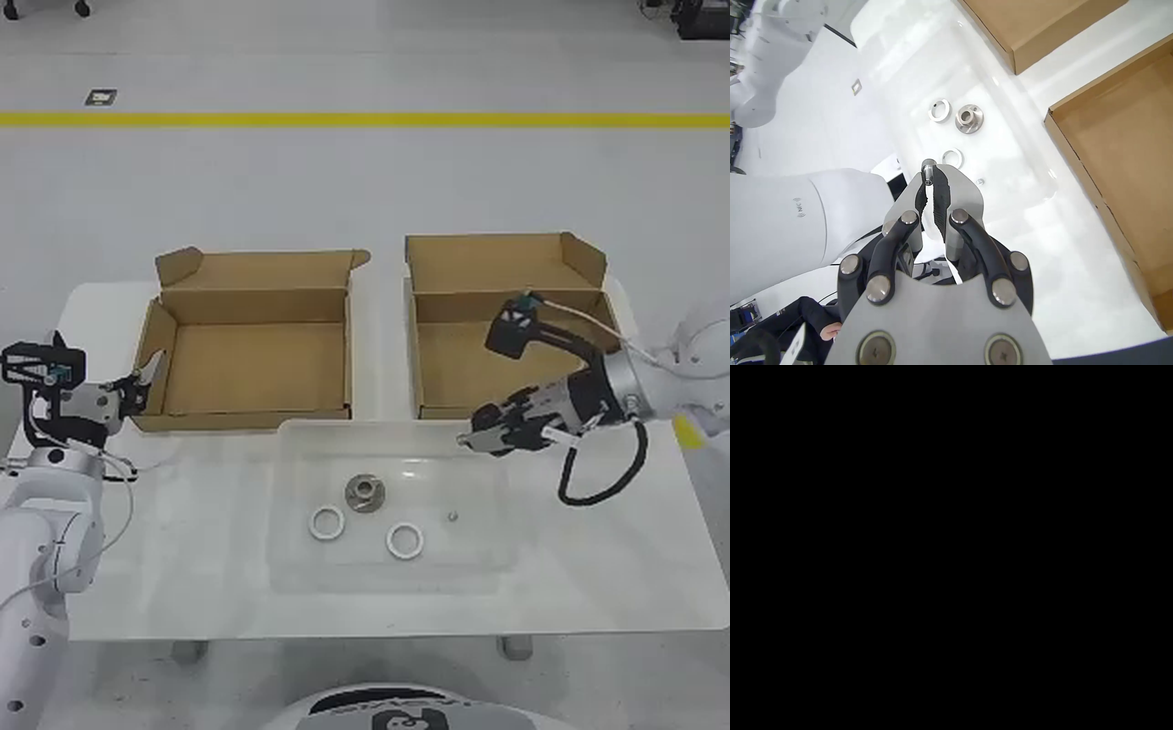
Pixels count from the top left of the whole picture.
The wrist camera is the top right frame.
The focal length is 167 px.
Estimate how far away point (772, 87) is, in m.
0.376
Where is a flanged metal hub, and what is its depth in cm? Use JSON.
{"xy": [968, 119], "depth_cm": 30.5}
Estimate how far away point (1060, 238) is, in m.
0.262
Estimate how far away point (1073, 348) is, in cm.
24.7
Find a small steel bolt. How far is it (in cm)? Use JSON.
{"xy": [928, 168], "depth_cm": 12.9}
